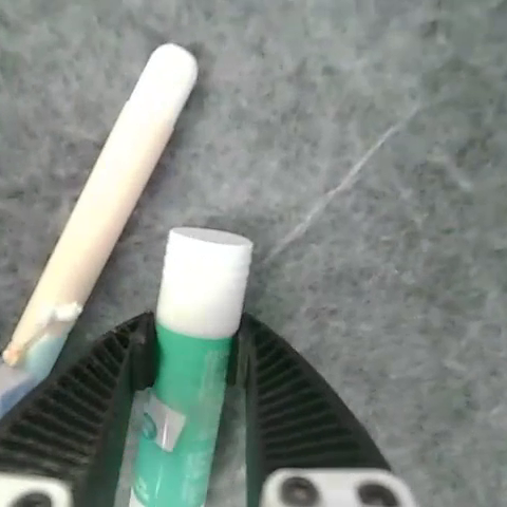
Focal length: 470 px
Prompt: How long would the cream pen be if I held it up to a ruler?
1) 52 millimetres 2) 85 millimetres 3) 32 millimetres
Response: 2

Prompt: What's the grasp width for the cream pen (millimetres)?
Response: 13 millimetres

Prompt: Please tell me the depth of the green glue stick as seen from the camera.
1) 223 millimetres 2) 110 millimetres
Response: 2

